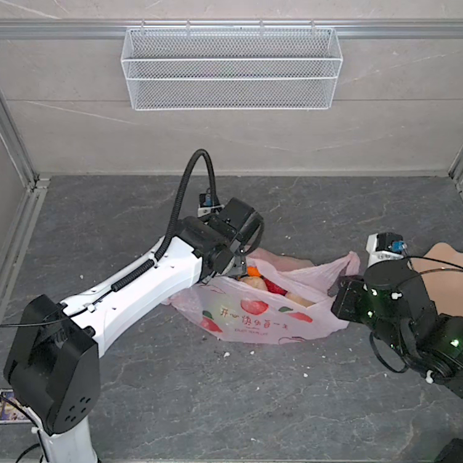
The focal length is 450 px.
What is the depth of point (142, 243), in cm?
108.6
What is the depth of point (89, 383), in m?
0.479
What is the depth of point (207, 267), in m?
0.610
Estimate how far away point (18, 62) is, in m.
1.008
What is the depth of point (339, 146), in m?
1.202
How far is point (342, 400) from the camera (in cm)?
85.2
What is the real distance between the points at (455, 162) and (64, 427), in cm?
117.0
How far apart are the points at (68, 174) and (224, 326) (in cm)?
66.1
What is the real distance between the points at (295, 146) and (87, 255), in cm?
59.7
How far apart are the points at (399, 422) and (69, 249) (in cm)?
80.0
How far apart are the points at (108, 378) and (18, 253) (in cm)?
41.3
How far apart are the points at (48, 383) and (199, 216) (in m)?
0.707
